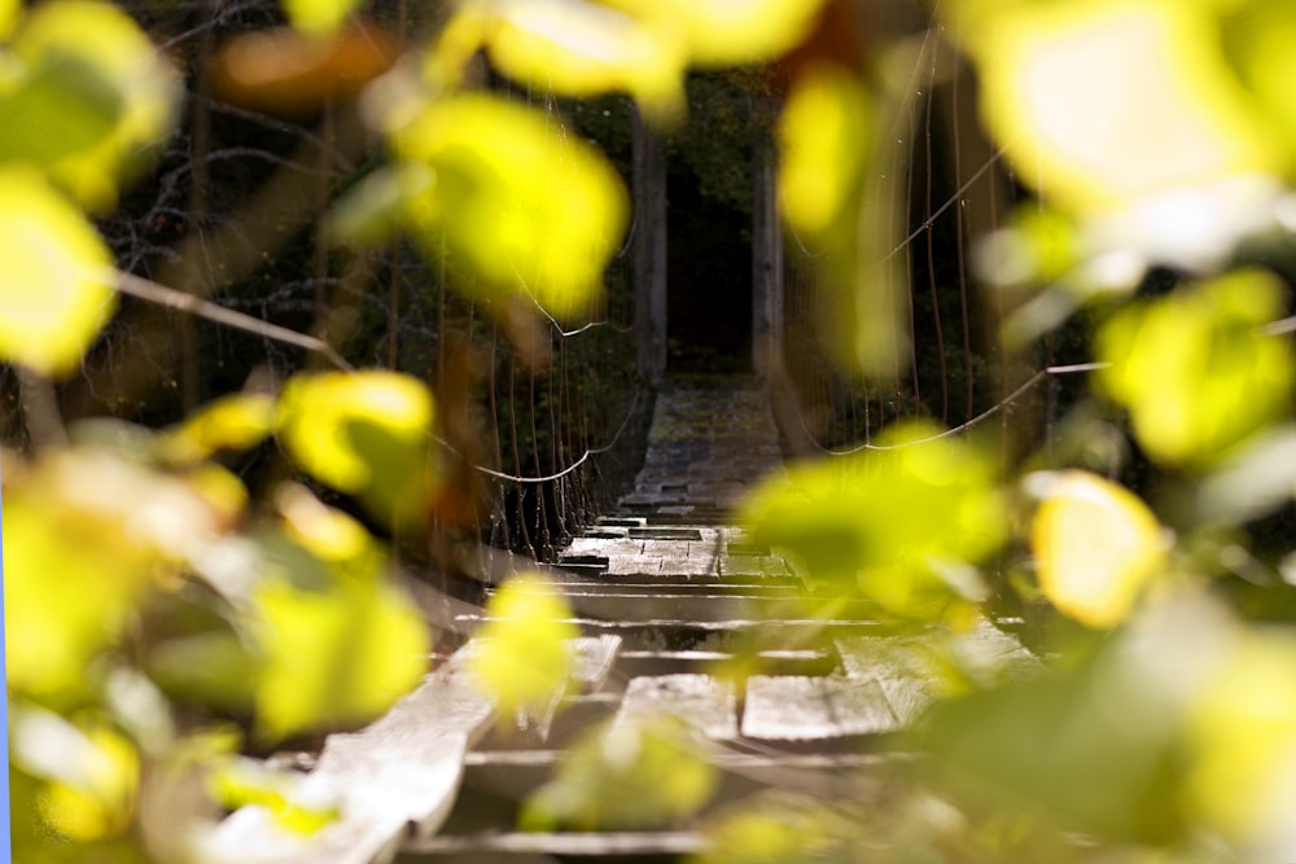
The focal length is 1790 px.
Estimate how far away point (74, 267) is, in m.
1.727
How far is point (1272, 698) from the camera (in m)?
1.514
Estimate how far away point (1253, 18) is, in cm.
151.7
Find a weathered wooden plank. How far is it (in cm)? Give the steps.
Position in the image: (814, 709)
Edge pixels: (745, 707), (891, 709)
Size in the image = sqrt((891 - 745)^2 + (709 - 707)^2) = 146 px
Real size: about 24.4 cm
Depth = focal length * real size / size in the image = 1790 * 24.4 / 146 = 299.2 cm
